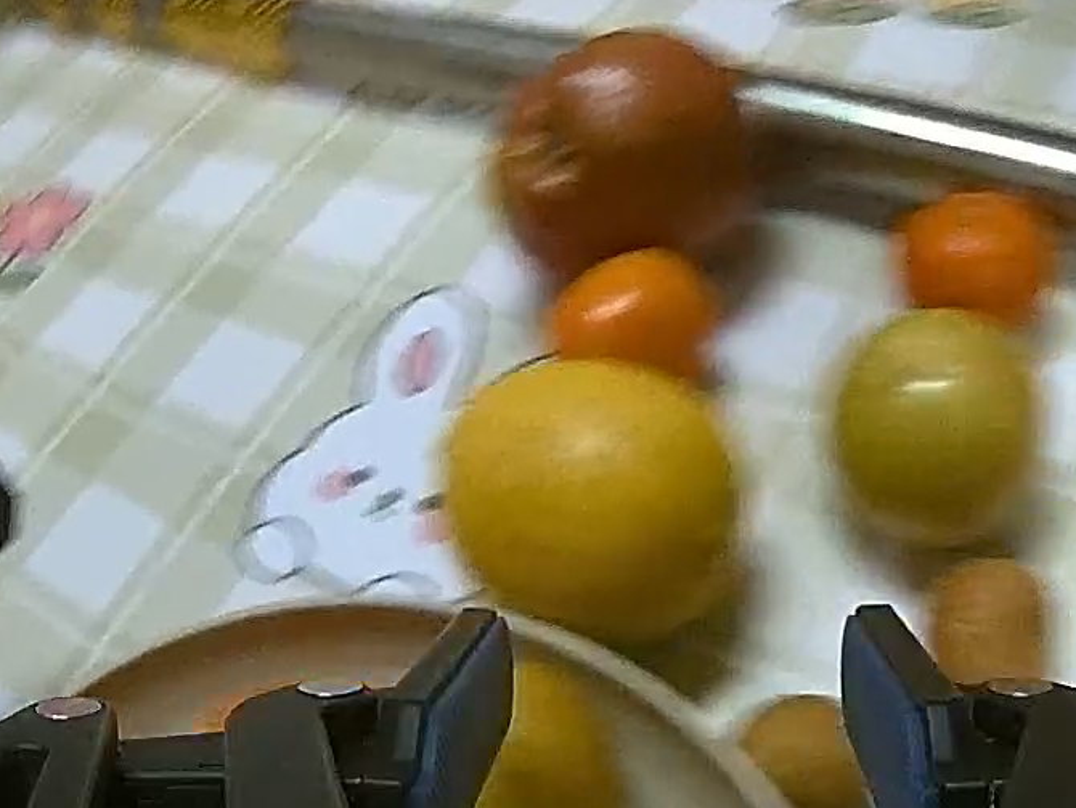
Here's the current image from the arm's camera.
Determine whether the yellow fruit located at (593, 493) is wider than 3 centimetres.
yep
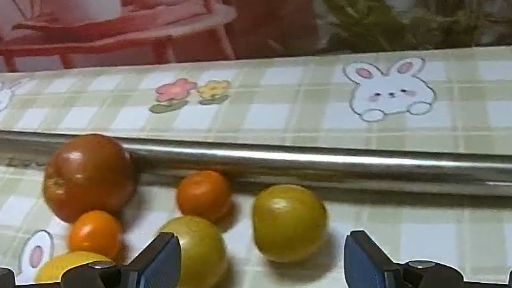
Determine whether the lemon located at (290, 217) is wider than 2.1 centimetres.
yep
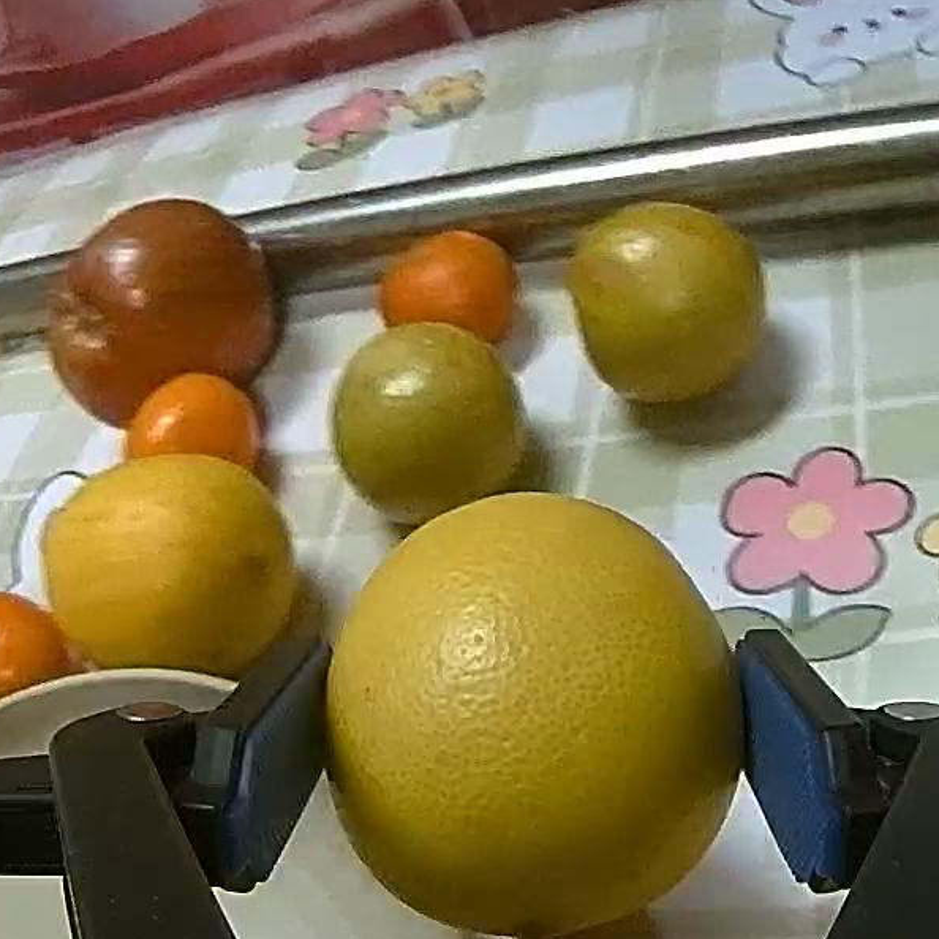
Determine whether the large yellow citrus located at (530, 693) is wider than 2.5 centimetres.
yep
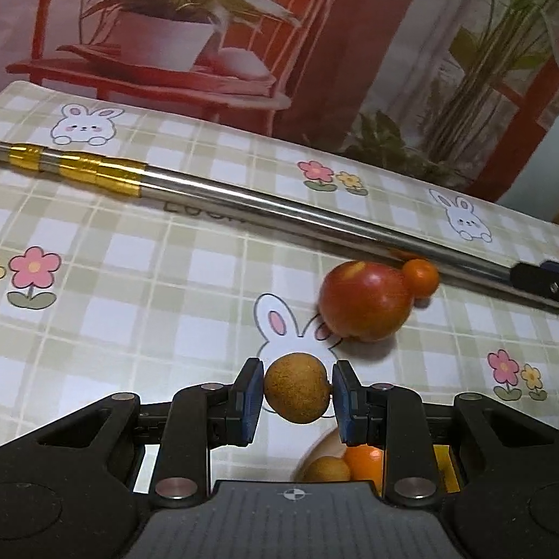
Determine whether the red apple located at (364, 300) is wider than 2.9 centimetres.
yep
